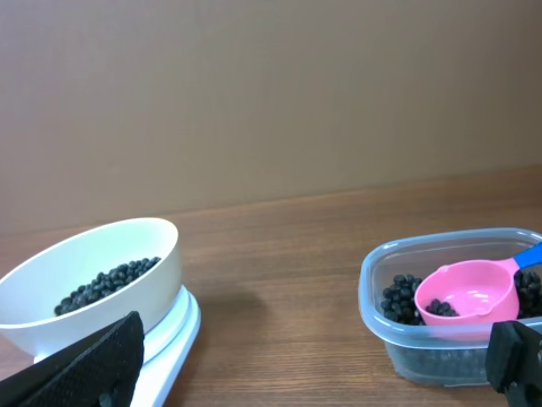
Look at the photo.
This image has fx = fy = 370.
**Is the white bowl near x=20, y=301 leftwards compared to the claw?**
Yes.

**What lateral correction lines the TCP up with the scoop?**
Right by 5 in.

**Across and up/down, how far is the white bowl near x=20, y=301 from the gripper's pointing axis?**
Left by 11 in, down by 6 in.

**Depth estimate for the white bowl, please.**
Approx. 13 in.

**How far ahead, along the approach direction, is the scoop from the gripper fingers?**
Approx. 6 in.

